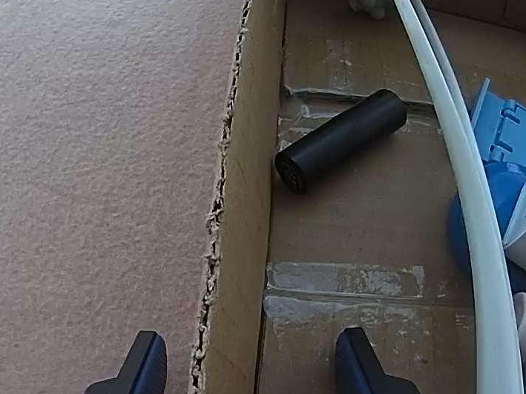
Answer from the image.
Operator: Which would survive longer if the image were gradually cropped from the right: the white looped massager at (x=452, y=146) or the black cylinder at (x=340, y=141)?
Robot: The black cylinder
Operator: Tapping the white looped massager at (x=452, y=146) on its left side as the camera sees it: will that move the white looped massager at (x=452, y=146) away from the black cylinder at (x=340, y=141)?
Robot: Yes
